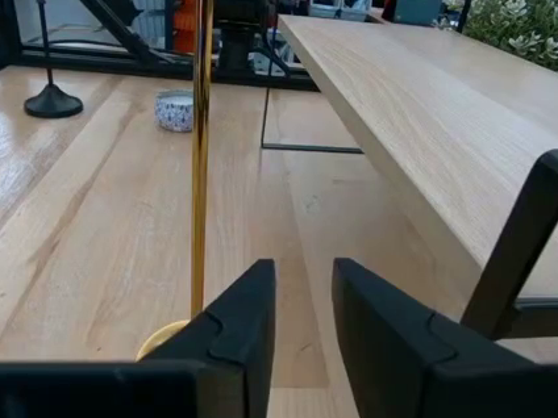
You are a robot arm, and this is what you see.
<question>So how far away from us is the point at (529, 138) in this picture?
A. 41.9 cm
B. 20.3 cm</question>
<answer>B</answer>
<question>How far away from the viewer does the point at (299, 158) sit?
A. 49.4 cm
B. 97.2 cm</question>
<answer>A</answer>
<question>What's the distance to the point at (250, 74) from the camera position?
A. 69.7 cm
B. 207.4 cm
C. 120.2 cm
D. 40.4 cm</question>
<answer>A</answer>
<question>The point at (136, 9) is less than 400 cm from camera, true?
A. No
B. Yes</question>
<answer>B</answer>
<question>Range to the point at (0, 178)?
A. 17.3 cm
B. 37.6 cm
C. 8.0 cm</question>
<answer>B</answer>
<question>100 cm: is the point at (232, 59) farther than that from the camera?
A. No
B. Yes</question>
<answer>A</answer>
